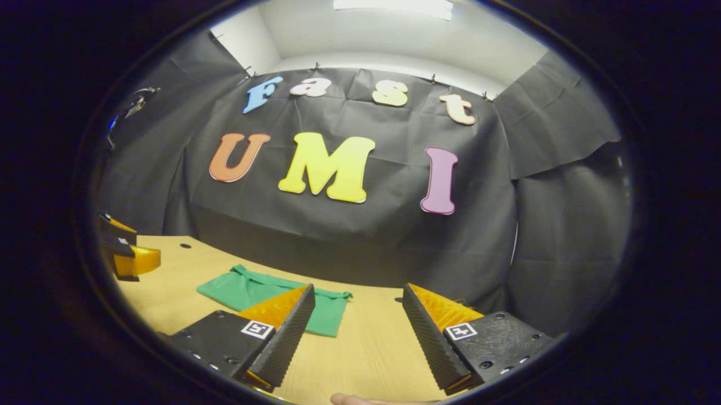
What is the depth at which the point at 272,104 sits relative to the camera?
0.758 m

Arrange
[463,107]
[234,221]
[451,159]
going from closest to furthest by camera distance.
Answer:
[234,221], [451,159], [463,107]

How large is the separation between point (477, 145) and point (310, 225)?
87.4 cm

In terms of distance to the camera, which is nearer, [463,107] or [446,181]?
[446,181]

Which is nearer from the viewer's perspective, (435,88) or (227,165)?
(227,165)

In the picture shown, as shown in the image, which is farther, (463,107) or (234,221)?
(463,107)

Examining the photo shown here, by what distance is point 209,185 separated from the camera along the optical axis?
603mm

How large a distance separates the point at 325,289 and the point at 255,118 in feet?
3.212

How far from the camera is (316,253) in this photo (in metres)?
0.630

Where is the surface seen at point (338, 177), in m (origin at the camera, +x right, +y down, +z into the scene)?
(-0.086, -0.129, 0.672)

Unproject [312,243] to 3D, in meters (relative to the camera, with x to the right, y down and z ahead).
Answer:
(-0.176, 0.147, 0.625)

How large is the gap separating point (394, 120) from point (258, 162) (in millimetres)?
658

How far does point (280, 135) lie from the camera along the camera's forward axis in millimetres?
709

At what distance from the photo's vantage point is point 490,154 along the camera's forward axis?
27.80 inches

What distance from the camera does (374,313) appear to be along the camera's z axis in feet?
1.322

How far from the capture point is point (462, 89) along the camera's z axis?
829mm

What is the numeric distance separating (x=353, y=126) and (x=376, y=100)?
0.264 metres

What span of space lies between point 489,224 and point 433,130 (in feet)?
1.833

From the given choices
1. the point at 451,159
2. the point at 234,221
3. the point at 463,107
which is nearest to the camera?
the point at 234,221

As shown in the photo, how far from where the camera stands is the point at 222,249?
1.927ft

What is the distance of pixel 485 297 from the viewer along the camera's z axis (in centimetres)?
55.9

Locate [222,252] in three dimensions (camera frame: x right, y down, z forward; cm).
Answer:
(-58.6, 21.8, 57.2)

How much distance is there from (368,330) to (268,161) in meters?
0.754
